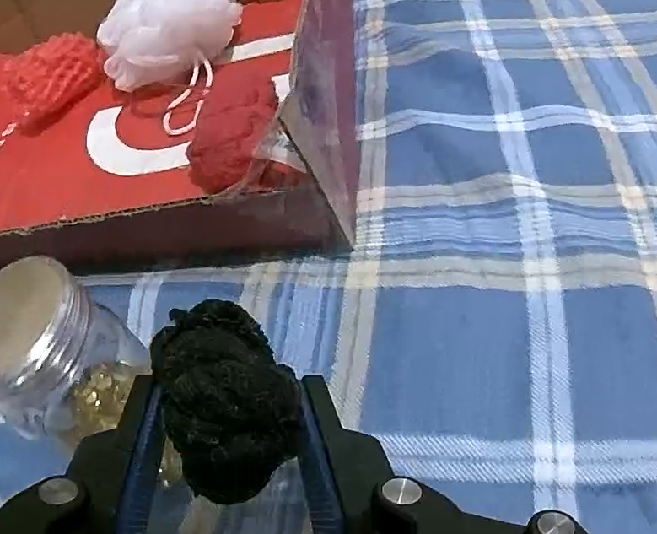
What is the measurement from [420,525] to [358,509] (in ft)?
0.04

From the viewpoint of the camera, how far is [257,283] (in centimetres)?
19.7

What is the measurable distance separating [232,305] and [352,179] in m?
0.10

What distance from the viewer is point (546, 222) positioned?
0.19 m

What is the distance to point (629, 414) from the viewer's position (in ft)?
0.44

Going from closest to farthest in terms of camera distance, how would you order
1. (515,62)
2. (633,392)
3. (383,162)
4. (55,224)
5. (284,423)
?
(284,423), (633,392), (55,224), (383,162), (515,62)

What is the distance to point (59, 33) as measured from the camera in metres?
0.39

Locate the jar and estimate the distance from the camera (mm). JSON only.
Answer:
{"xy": [35, 354], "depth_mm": 100}

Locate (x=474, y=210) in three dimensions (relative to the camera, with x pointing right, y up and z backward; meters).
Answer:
(0.058, 0.022, -0.198)

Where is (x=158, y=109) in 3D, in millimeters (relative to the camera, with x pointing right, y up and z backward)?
(-102, 97, -296)

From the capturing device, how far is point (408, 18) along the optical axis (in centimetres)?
30.9

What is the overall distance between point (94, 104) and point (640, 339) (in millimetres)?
347

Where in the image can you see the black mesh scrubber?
(225, 396)

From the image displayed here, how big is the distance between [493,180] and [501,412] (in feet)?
0.32

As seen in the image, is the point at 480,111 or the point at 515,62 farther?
the point at 515,62

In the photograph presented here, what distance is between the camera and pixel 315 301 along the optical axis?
0.19 metres

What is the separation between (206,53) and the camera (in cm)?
30.8

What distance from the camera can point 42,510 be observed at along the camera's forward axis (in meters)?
0.07

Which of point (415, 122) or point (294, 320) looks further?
point (415, 122)
